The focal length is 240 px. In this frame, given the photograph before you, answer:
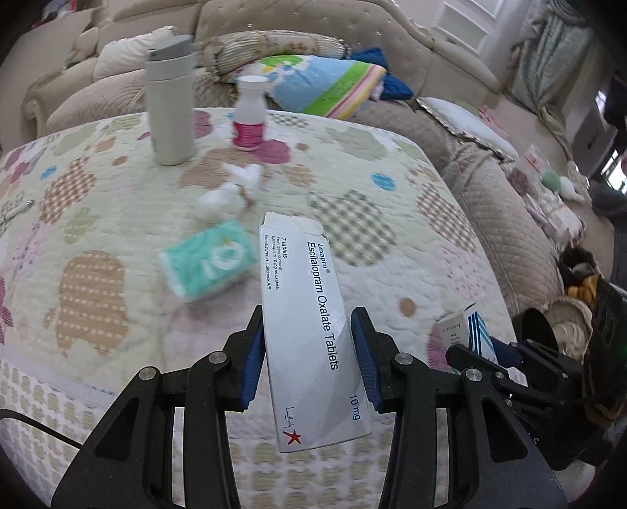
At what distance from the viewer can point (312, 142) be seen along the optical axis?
1.205ft

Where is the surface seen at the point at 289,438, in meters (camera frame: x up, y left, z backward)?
(-0.072, 0.008, -0.076)

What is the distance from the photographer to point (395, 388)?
67mm

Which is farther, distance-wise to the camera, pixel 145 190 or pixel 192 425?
pixel 145 190

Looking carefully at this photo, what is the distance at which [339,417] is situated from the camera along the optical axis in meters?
0.09

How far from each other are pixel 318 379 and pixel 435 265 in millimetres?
242

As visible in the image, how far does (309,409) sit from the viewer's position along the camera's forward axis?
0.08 metres

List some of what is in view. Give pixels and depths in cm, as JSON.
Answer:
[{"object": "long white Lexapro box", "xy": [310, 332], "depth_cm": 10.3}, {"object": "pink-labelled bottle", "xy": [250, 114], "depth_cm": 27.6}, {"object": "table", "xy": [391, 242], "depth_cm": 27.8}, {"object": "green tissue pack", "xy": [209, 266], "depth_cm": 17.8}, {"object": "grey thermos", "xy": [170, 101], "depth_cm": 20.1}]

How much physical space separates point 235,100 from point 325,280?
2.966ft

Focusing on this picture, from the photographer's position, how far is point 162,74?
16.5 centimetres

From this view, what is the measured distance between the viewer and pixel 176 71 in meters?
0.17

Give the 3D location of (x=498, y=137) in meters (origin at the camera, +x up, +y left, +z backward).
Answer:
(0.763, -1.203, -1.054)

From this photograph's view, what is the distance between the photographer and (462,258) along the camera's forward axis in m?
0.30

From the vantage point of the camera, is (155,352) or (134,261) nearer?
(155,352)

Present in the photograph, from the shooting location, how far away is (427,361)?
201 mm

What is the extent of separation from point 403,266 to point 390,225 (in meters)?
0.06

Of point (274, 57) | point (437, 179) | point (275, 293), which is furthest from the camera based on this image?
point (274, 57)

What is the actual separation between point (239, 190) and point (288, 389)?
0.19 meters
